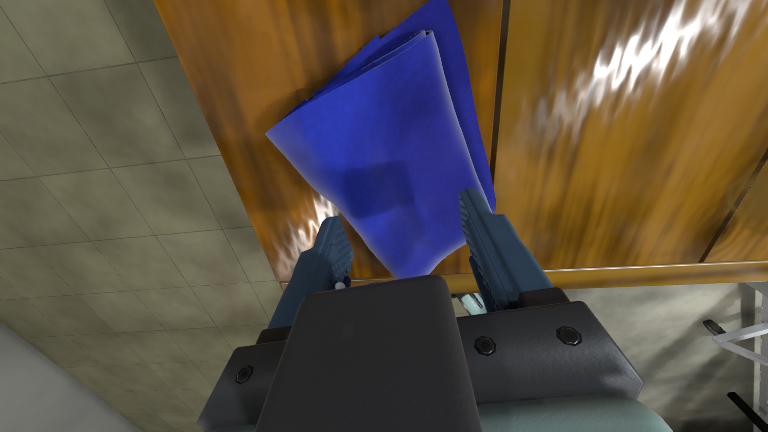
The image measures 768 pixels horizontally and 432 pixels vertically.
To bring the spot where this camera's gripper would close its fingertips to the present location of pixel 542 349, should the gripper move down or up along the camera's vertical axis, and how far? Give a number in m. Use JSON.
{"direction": "down", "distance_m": 0.024}

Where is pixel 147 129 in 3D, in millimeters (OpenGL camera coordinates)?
(-793, 290, -916)

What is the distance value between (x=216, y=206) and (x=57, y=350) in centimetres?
161.7

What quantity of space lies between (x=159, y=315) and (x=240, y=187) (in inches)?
66.42

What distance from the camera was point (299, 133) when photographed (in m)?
0.16

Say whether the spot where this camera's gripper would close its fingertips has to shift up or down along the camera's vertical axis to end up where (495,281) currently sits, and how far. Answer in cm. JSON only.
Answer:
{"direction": "down", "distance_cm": 1.7}

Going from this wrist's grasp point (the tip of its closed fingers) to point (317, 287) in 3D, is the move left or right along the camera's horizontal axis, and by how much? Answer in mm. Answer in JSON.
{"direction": "left", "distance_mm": 37}

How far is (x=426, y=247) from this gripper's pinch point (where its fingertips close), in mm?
56

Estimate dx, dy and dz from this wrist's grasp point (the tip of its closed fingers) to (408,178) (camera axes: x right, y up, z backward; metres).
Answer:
(0.007, 0.030, -0.030)

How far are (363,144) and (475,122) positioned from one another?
0.252ft

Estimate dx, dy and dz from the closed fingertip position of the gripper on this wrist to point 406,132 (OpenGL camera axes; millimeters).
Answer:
(4, 57, -16)

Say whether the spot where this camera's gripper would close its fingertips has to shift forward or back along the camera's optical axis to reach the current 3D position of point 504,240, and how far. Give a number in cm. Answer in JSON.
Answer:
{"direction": "back", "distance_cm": 5.4}

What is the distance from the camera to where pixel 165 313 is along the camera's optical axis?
140.8 cm

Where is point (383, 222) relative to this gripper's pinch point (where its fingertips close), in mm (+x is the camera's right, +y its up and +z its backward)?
(-11, 0, -27)

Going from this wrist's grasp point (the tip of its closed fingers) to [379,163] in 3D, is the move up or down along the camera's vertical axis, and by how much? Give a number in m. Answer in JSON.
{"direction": "up", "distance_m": 0.038}

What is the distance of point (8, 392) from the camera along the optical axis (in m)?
1.49

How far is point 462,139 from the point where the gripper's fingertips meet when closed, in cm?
7.1

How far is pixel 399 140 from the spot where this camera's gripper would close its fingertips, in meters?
0.06

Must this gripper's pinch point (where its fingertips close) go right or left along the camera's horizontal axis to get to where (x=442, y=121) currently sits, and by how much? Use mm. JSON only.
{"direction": "right", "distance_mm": 26}

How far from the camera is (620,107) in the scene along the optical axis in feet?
0.58
